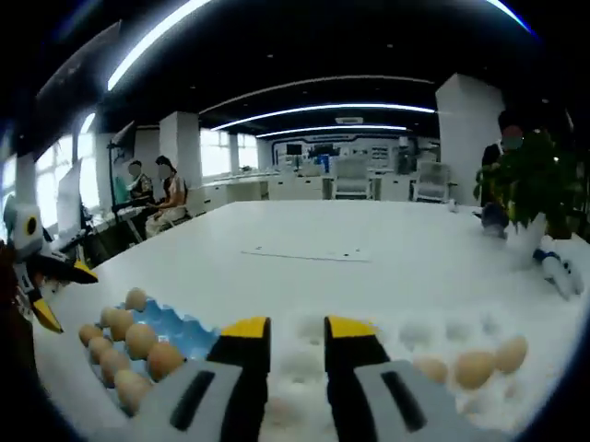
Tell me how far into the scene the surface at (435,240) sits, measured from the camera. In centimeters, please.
40.6
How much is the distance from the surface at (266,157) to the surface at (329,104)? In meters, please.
2.743
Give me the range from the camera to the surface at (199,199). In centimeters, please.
320.9
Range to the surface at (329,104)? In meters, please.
4.040
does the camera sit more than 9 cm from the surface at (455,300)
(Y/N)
Y.
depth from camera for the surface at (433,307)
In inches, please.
8.2
